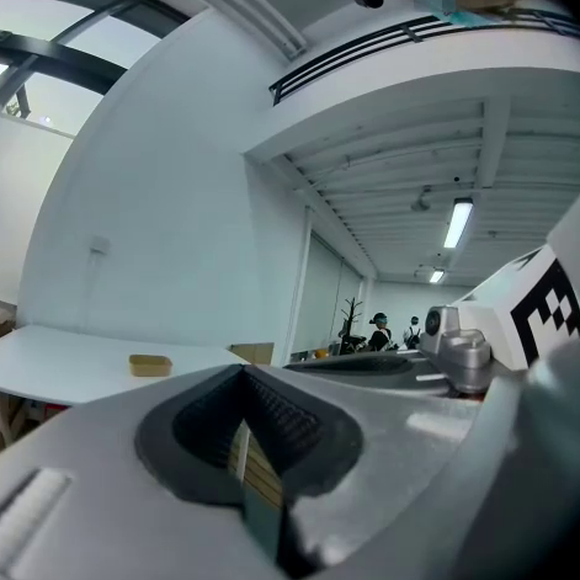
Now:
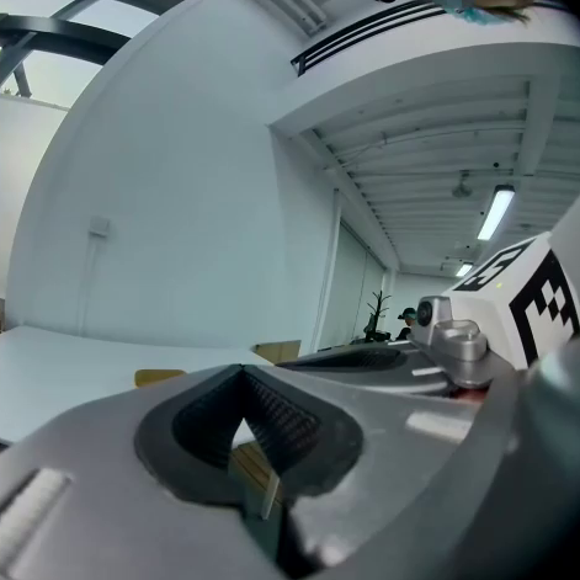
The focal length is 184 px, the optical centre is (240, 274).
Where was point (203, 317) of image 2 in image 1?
[184, 319]
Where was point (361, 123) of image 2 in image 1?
[327, 149]
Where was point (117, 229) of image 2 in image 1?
[114, 247]
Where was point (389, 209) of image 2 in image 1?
[360, 223]
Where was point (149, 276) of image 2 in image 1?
[139, 285]
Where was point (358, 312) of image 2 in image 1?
[334, 317]
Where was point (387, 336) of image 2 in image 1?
[362, 340]
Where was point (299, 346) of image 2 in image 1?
[273, 348]
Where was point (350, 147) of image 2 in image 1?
[318, 169]
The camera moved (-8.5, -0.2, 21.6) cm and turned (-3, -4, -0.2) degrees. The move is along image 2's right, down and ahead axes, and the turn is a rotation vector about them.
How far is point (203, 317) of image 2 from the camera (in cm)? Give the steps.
In image 1: (184, 319)
Lens distortion: small
With the camera's turn undone = (184, 319) rotated by (3, 4, 0.2) degrees = (198, 308)
Parallax in y = 308 - 317 = -9 px, too small to triangulate
Estimated depth ≈ 103.9 cm
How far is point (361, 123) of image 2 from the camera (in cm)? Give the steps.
In image 1: (327, 149)
Lens distortion: too large to triangulate
Estimated depth ≈ 114.4 cm
